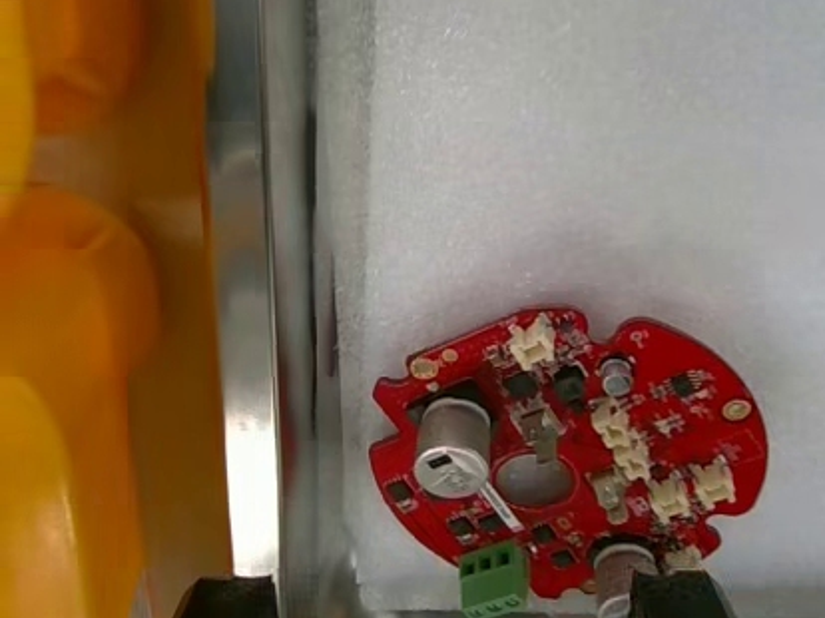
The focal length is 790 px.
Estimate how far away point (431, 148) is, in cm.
16.2
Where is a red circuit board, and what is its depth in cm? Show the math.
Pixel: (678, 405)
Endpoints: (384, 496), (751, 396)
Apparent size = √((751 − 384)² + (496 − 396)²) = 380 px
Actual size ≈ 8.9 cm
Depth = focal length × actual size ÷ apparent size = 790 × 8.9 ÷ 380 = 18.5 cm
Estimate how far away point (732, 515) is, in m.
0.186
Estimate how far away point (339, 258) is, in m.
0.169
